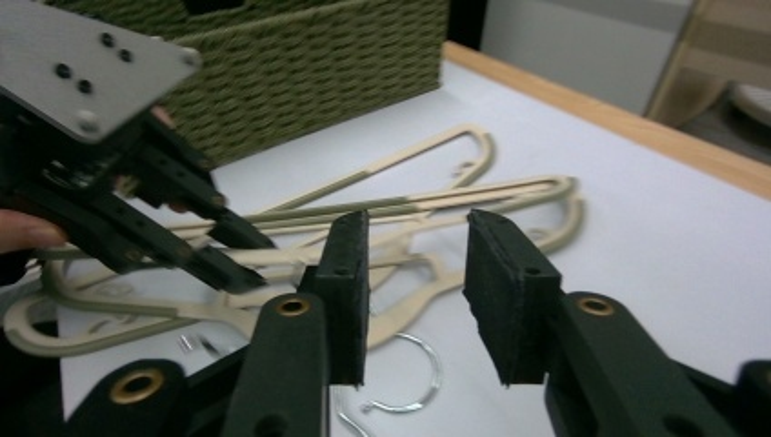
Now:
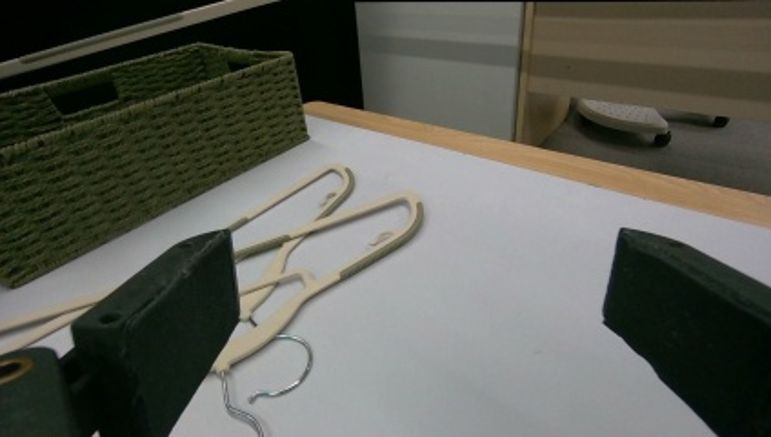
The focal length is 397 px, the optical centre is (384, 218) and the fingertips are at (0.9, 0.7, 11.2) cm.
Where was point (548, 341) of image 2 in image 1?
out of view
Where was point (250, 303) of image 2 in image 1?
[370, 282]
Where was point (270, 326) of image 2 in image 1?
[392, 319]
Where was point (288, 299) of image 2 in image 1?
[413, 289]
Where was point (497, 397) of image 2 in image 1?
out of view
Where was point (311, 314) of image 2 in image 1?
[440, 315]
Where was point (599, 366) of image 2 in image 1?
out of view
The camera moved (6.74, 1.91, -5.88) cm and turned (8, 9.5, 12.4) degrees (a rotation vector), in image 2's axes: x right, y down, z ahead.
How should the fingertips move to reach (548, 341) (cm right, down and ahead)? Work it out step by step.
Match in image 1: out of view, so can't triangulate
Depth ≈ 26.3 cm
Right of the camera = (x − centre x) × depth / focal length = (548 − 384) × 26.3 / 397 = 10.9 cm
Down from the camera = (y − centre y) × depth / focal length = (341 − 218) × 26.3 / 397 = 8.1 cm
From the fingertips = (right, down, depth) − fingertips = (10.9, 8.1, 26.3) − (0.9, 0.7, 11.2) = (10.0, 7.4, 15.1) cm
Between the fingers? no
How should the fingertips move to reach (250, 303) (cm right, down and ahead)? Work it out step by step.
Match in image 1: (370, 282)
Lens distortion: small
Corrected for the turn = (370, 282) rotated by (-8, -9.5, -12.4) degrees = (323, 351)
Disparity in x = 323 − 250 = 73 px
Pixels from centre = 323 − 384 = -61 px
Depth = (focal length × move right − pixels from centre × move ahead) / disparity = (397 × 6.74 − (-61) × (-5.88)) / 73 = (2675.78 − 358.68) / 73 = 2317.1 / 73 = 31.7 cm
Right of the camera ≈ -10.9 cm
Down from the camera ≈ 6.8 cm
From the fingertips = (right, down, depth) − fingertips = (-10.9, 6.8, 31.7) − (0.9, 0.7, 11.2) = (-11.8, 6.1, 20.5) cm
Between the fingers? no
